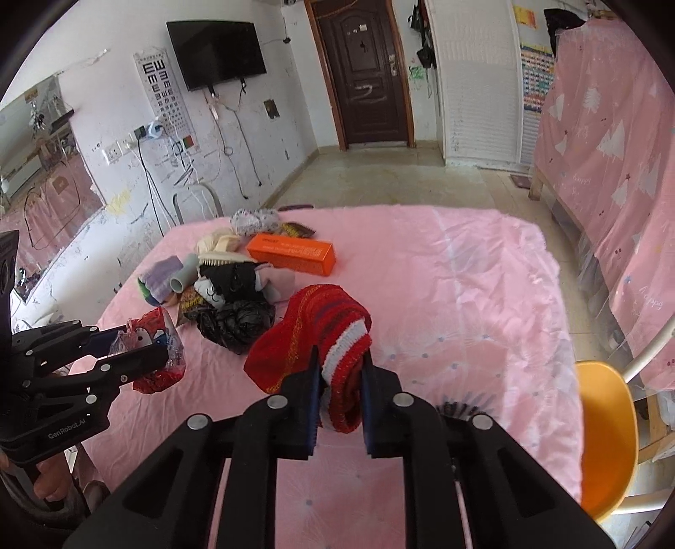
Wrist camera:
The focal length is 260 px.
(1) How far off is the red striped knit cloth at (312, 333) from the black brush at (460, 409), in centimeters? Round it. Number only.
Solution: 10
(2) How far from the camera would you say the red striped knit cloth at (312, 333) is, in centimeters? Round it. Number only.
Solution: 12
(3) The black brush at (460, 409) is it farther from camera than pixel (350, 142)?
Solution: nope
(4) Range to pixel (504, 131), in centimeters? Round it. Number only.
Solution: 166
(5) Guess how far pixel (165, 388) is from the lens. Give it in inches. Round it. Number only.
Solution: 6
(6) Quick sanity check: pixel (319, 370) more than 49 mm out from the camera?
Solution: yep
